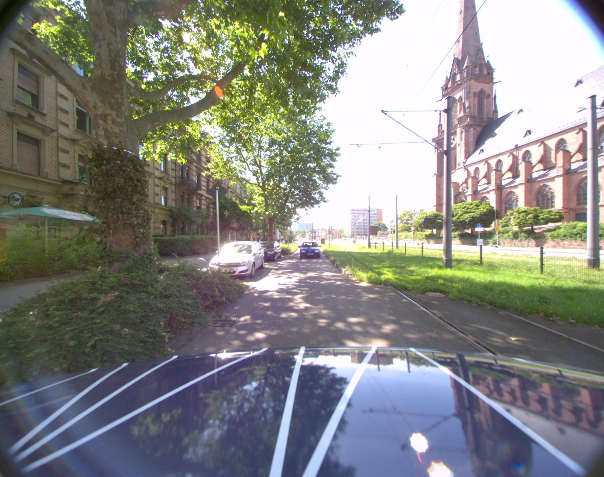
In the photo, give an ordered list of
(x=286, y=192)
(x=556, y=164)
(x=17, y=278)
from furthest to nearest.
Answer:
(x=556, y=164) > (x=286, y=192) > (x=17, y=278)

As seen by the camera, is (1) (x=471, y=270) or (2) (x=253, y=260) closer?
(2) (x=253, y=260)

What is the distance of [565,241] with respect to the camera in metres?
24.5

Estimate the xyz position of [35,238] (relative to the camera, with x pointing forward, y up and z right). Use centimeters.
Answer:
(754, 7, -951)

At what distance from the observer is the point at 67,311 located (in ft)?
9.14

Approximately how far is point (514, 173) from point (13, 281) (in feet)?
226

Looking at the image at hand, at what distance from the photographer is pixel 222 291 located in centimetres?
525

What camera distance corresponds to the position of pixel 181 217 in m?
25.8

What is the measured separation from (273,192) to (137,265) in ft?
48.1

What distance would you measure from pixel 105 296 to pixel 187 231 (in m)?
27.9

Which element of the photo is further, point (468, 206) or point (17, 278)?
point (468, 206)

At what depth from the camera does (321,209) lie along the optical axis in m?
23.3

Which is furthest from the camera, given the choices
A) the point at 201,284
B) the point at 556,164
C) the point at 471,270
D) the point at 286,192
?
the point at 556,164

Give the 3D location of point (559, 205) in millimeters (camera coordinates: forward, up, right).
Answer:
(35167, 5875, 42509)

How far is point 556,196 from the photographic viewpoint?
35521mm

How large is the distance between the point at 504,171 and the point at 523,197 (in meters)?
11.3

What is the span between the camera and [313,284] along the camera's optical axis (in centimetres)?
781

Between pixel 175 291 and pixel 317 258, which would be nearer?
pixel 175 291

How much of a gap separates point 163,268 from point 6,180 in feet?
44.8

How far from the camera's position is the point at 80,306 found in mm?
2911

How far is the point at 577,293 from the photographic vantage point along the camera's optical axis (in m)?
5.20

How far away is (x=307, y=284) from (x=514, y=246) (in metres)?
37.7

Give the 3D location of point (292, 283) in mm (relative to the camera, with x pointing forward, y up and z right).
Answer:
(8106, -1619, -416)
